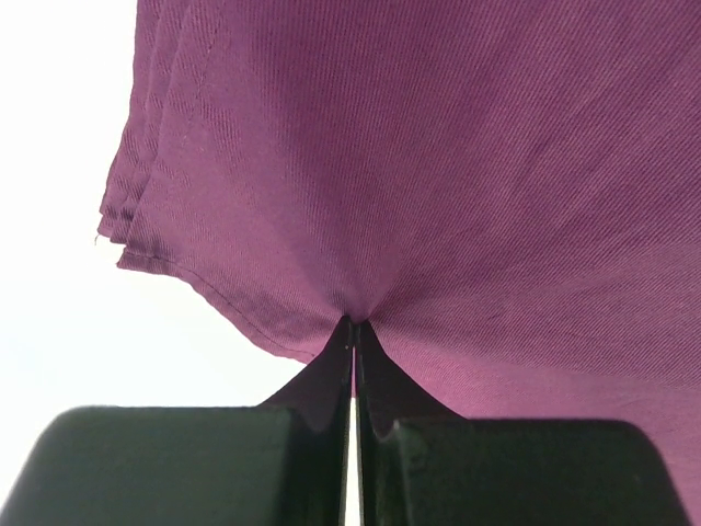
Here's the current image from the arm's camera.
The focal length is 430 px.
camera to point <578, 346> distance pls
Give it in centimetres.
13
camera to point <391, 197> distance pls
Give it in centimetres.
11
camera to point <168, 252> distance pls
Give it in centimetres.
15
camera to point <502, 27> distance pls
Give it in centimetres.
7
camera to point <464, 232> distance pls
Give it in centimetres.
11
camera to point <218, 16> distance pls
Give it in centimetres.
8
